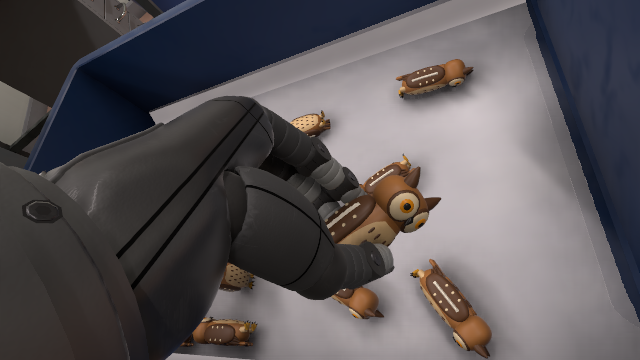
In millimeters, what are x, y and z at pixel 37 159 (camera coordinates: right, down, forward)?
(-336, -24, 394)

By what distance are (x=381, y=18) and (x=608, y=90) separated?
0.23m

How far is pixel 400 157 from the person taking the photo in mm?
321

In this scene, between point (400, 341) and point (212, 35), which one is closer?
point (400, 341)

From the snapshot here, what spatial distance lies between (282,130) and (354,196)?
4.9 cm

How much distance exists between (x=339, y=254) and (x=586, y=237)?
0.721 feet

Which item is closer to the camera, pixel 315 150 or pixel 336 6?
pixel 315 150

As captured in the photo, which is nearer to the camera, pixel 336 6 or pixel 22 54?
pixel 336 6

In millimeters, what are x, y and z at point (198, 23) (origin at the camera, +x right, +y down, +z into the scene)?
(-141, -181, 383)

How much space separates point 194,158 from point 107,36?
4.459 ft

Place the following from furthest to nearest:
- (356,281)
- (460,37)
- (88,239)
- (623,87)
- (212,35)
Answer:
(212,35)
(460,37)
(623,87)
(356,281)
(88,239)

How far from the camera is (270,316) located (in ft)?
1.03

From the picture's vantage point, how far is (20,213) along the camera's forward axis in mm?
40

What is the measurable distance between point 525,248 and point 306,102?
0.28 m

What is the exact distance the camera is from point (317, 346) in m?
0.28

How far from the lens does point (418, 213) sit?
141 millimetres

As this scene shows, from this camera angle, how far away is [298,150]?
133 millimetres

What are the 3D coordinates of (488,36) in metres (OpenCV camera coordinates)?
(0.168, -0.143, 0.331)

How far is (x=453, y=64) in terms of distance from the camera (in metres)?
0.30

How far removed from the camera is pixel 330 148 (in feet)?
1.20

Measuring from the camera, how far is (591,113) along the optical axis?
0.24 m

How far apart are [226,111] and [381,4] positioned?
0.32 metres

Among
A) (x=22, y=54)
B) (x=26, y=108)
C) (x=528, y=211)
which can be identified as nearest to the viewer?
(x=528, y=211)
